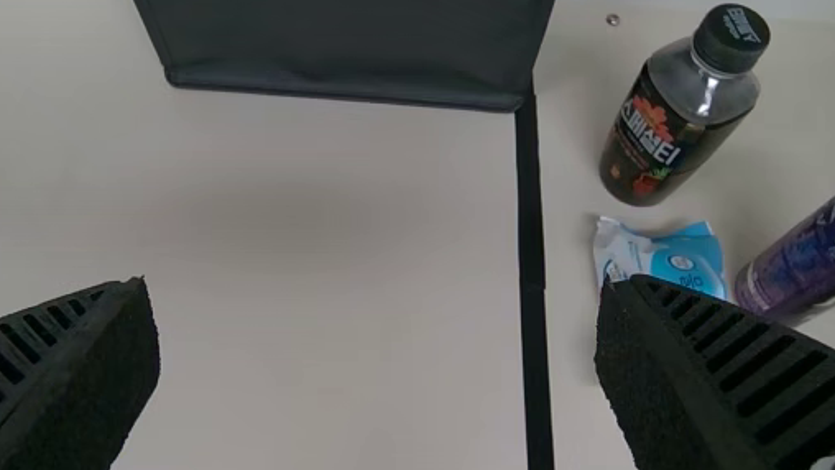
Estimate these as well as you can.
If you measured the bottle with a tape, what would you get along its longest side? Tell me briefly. Around 0.163 m, longest side.
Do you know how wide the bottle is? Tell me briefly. 0.072 m or so.
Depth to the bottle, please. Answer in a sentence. It's 0.401 m away.
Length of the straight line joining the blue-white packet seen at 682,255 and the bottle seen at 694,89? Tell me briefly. Around 0.108 m.
